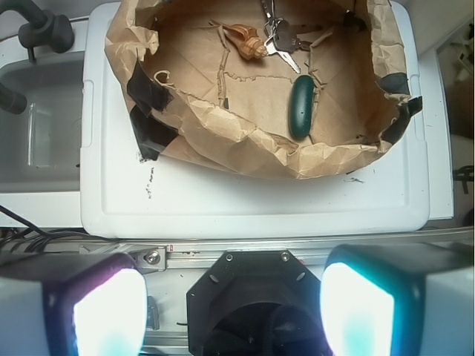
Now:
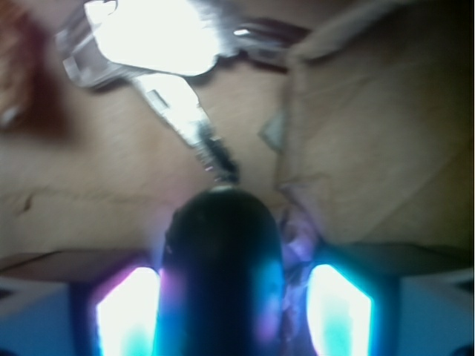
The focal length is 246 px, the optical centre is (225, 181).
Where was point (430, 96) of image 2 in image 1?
[339, 52]
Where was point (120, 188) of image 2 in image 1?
[276, 74]
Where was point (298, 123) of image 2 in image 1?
[311, 60]
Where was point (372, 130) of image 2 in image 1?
[326, 60]
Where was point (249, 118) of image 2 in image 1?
[301, 59]
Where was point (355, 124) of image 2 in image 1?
[323, 59]
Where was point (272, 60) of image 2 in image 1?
[305, 48]
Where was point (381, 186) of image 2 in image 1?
[330, 71]
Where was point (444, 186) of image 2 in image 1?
[345, 71]
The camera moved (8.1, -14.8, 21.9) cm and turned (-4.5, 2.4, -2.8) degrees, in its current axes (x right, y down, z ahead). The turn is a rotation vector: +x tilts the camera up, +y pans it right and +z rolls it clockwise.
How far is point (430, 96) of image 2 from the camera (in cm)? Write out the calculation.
Same point in image 1: (339, 52)
Lens distortion: too large to triangulate
Depth ~ 5.8 cm
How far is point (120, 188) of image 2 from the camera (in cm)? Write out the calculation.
Same point in image 1: (276, 74)
Lens distortion: small
Corrected for the turn = (276, 74) rotated by (4.5, -2.4, 2.8) degrees = (273, 54)
Disparity in x = 273 - 120 = 153 px
Pixels from centre = 273 - 225 = 48 px
Depth = (focal length * move right - pixels from centre * move ahead) / disparity = (246 * 8.1 - 48 * 21.9) / 153 = (1992.6 - 1051.2) / 153 = 941.4 / 153 = 6.2 cm
